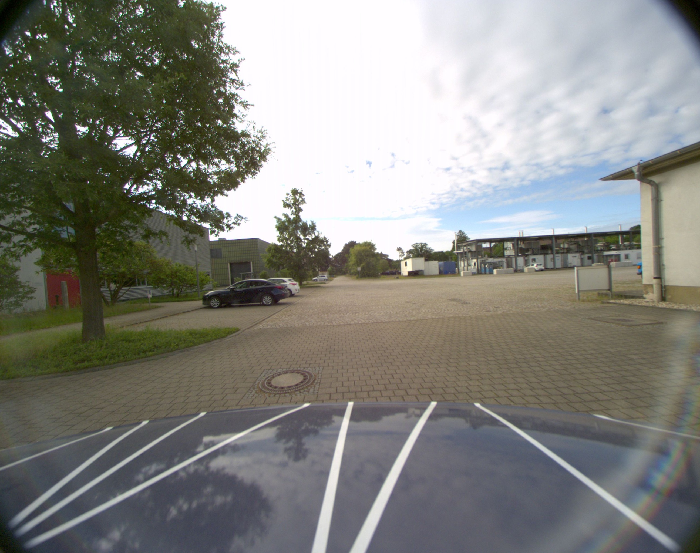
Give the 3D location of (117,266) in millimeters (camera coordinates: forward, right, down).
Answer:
(6463, -6164, -340)

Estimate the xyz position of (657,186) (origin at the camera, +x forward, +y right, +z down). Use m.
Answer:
(7.32, 9.11, -2.76)

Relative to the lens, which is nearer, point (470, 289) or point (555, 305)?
point (555, 305)

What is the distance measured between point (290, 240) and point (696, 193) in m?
32.0

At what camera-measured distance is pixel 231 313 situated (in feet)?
37.7

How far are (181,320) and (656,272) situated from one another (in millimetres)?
16507

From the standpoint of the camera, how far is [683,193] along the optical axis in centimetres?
677

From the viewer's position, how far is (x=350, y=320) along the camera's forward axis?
8511 millimetres

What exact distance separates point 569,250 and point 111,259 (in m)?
74.3

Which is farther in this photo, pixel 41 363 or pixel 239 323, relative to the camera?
pixel 239 323

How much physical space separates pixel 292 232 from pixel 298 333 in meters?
25.4

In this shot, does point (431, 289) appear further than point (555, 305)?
Yes

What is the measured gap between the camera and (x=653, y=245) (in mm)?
7431

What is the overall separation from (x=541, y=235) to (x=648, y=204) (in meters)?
50.5

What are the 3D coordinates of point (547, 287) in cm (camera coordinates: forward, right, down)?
(1585, 1266, 54)

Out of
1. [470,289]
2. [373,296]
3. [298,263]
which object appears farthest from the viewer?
[298,263]

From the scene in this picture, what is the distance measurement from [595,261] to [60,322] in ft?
246

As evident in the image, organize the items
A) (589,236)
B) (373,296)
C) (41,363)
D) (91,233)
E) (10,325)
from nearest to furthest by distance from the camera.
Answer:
(41,363) → (91,233) → (10,325) → (373,296) → (589,236)

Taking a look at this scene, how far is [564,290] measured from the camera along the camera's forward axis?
44.6 ft

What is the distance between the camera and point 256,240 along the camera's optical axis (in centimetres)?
5334

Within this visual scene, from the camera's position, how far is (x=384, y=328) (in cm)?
714

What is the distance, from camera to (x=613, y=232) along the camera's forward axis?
49077mm

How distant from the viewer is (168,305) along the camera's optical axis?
16.3 metres
